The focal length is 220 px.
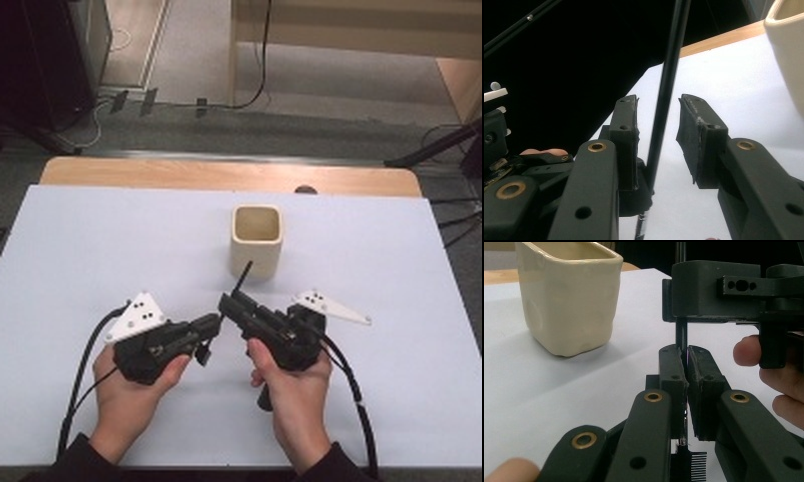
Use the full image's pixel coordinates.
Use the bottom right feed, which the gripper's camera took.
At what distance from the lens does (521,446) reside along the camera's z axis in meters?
0.170

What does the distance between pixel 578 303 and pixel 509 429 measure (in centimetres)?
12.1

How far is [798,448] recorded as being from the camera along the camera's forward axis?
4.9 centimetres

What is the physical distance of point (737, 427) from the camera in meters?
0.059

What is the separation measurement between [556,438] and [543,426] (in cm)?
1.6

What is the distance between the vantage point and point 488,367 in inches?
8.70

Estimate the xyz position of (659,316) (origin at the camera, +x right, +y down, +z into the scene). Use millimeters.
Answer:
(28, -79, 376)

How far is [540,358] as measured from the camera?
243 millimetres

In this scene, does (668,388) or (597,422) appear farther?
(597,422)

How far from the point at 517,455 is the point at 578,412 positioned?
2.14 inches

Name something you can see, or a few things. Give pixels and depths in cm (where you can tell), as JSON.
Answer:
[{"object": "cream square cup", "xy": [569, 297], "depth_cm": 20.0}, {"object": "thin black rod", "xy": [681, 336]}, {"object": "desk", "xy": [498, 381], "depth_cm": 21.1}]

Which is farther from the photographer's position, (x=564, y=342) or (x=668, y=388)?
(x=564, y=342)

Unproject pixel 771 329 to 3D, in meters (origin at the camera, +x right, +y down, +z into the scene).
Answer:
(0.078, -0.020, 0.126)

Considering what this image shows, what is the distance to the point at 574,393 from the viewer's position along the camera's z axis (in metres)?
0.217

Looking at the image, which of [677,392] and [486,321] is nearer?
[677,392]

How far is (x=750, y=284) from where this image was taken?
9.3 centimetres

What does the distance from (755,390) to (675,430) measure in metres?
0.239

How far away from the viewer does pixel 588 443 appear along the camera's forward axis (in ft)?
0.194
